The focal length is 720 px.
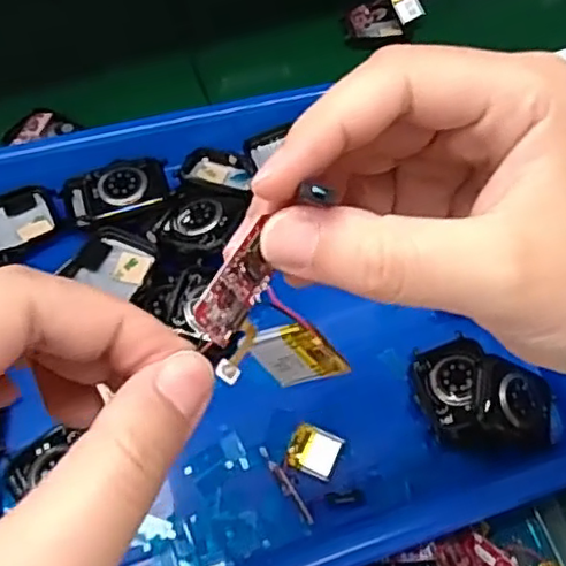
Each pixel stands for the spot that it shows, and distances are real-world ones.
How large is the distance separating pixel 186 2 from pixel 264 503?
0.879m

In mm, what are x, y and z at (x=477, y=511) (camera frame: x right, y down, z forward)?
(85, 97, 317)

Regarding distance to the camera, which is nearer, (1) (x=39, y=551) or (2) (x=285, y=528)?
(1) (x=39, y=551)

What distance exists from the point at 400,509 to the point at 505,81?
215 millimetres

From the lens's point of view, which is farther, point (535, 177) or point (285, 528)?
point (285, 528)

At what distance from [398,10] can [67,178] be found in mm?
248

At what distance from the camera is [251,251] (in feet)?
0.529

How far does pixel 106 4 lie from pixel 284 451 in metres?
0.869

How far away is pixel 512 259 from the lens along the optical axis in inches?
6.23

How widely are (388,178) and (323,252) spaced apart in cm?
5.9

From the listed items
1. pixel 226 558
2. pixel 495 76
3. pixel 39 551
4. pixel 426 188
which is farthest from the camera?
pixel 226 558

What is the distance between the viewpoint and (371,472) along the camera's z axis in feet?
1.070

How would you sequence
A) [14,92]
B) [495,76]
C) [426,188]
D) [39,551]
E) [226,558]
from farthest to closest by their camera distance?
[14,92] > [226,558] > [426,188] > [495,76] > [39,551]

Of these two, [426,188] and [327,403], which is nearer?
[426,188]

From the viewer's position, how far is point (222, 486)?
0.328 metres

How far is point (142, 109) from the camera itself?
1.053 metres

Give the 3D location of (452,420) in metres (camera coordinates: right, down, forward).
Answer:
(0.075, 0.059, 0.319)

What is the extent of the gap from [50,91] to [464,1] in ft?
1.983

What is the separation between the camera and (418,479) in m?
0.323

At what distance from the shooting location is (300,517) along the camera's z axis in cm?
32.0

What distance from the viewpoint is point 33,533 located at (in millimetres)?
132

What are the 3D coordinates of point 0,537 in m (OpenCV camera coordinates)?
(-0.046, 0.041, 0.133)

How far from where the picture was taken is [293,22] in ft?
3.461
